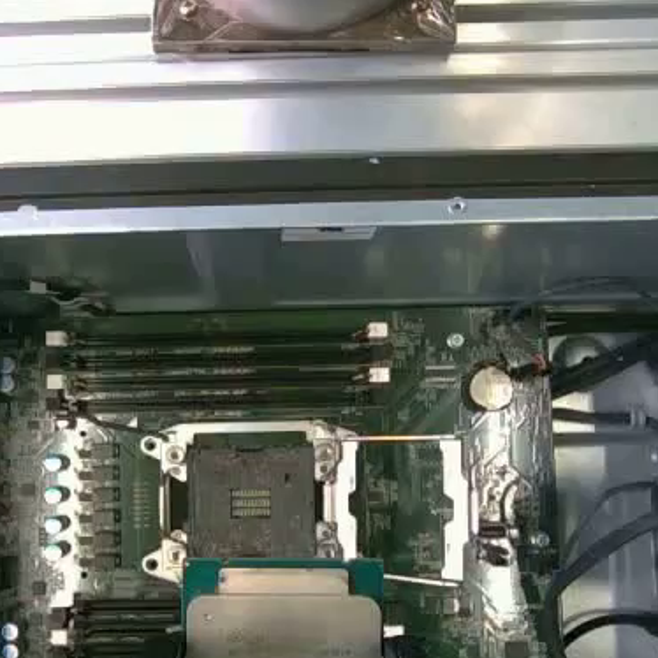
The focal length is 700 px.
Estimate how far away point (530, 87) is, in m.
0.358
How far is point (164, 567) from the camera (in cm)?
32.5
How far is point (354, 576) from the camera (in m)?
0.165
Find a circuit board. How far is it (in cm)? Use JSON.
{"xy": [456, 504], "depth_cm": 32.6}
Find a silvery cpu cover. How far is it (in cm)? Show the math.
Pixel: (210, 9)
Endpoints: (155, 9), (453, 9)
Apparent size = 453 - 155 = 298 px
Physical size ≈ 15.4 cm
Distance = focal length · physical size / apparent size = 700 · 15.4 / 298 = 36.2 cm
